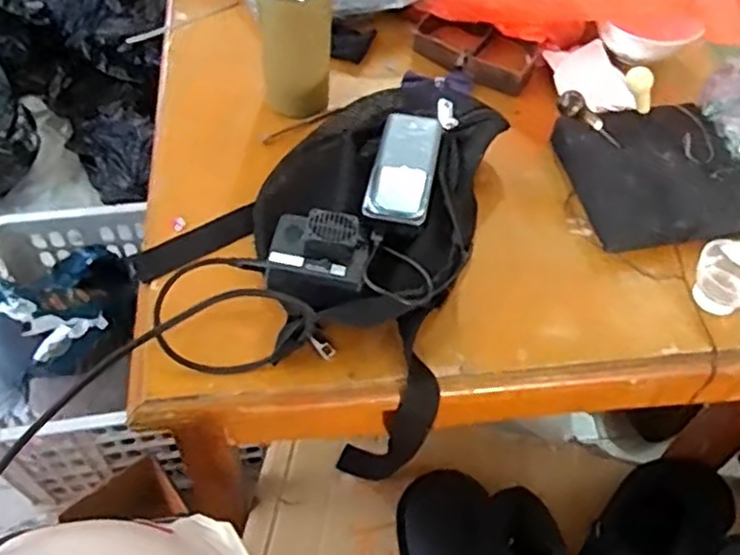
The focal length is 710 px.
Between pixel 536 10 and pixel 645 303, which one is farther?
pixel 536 10

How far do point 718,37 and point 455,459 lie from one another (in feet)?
1.671

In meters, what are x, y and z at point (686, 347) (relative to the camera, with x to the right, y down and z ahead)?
(0.258, 0.057, 0.582)

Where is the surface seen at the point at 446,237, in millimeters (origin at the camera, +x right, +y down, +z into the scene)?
(64, -33, 598)

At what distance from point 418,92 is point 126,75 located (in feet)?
2.947

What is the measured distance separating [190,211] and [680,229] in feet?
1.454

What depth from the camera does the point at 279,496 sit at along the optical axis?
79.5 cm

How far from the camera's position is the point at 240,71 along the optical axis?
2.302ft

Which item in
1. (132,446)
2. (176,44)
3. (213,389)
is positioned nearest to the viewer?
(213,389)

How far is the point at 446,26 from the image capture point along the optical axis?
2.569 feet

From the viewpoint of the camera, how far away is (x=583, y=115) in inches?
25.31

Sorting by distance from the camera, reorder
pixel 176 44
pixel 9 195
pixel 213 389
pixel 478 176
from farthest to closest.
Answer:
pixel 9 195
pixel 176 44
pixel 478 176
pixel 213 389

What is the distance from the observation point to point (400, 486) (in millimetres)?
778

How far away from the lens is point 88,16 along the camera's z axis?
1.487 meters

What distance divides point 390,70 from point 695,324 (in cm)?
40.7

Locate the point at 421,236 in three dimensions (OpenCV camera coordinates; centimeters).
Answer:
(4.3, -3.4, 59.4)

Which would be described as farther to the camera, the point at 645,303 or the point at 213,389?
the point at 645,303

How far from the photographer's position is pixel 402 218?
1.919 ft

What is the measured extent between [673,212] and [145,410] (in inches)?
18.44

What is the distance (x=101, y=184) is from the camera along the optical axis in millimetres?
1344

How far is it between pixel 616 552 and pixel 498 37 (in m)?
0.533

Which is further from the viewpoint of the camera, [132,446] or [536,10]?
[132,446]

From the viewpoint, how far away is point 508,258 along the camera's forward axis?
2.067ft
